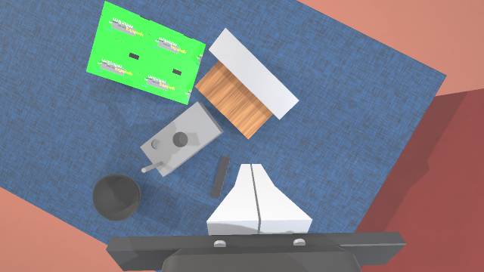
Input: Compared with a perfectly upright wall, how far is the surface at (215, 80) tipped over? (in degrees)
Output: 90°
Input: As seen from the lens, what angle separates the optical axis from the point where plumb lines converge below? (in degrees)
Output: 4°
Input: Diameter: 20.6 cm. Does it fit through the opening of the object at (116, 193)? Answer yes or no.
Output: no
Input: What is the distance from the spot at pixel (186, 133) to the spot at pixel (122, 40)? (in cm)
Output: 22.2 cm
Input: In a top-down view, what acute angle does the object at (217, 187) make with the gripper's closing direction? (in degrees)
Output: 74°
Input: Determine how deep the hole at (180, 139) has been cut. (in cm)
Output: 3.5 cm
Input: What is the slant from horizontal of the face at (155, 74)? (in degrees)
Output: 19°
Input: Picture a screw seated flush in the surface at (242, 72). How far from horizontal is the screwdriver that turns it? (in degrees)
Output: 78°
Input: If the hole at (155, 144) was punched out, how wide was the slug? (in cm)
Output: 2.0 cm
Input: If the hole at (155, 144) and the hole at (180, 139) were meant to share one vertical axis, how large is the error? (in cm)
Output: 5.2 cm
